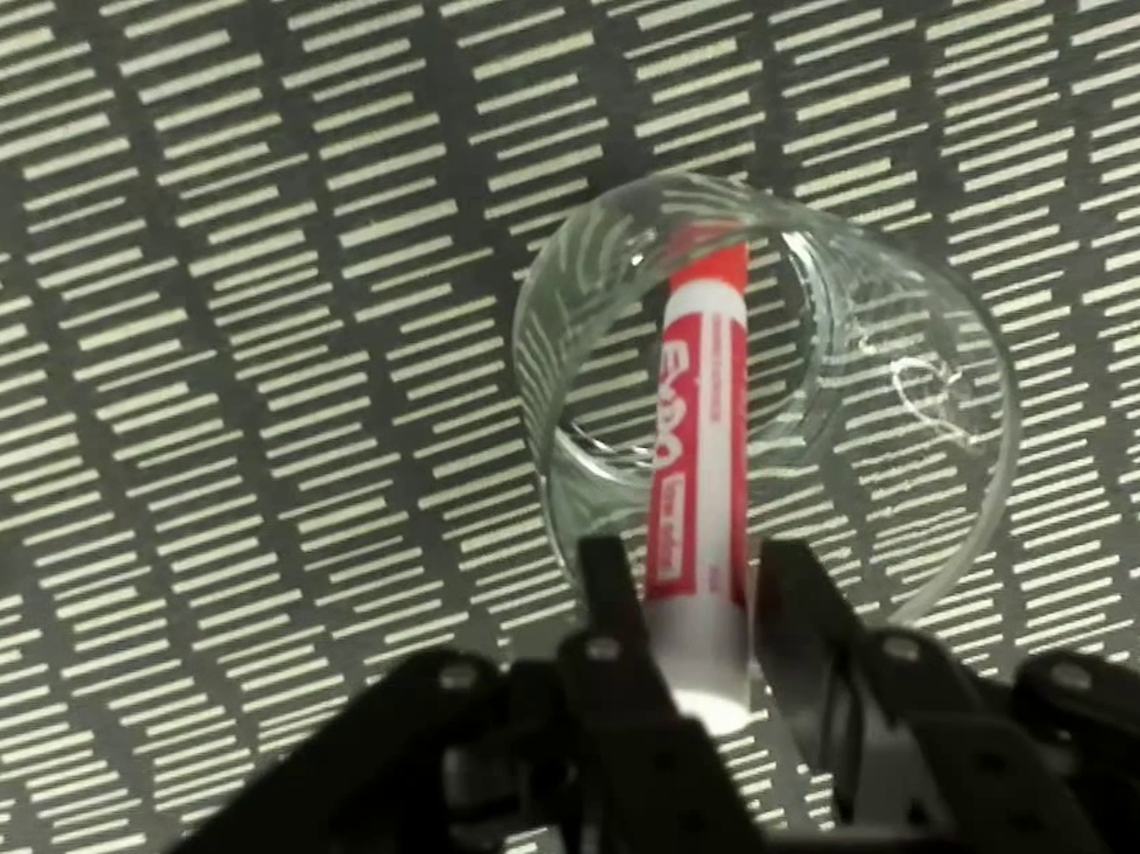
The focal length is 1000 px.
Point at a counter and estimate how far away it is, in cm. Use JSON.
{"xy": [175, 411], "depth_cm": 24.0}
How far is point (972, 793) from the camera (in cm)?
9.6
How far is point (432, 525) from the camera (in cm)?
25.5
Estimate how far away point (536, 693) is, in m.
0.118
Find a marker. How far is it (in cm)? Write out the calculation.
Position in the image: (701, 451)
Opposite edges: (651, 491), (746, 490)
Size in the image = √((746 - 651)² + (491 - 490)²) = 95 px
Actual size ≈ 1.7 cm
Distance = focal length × actual size / size in the image = 1000 × 1.7 / 95 = 17.9 cm
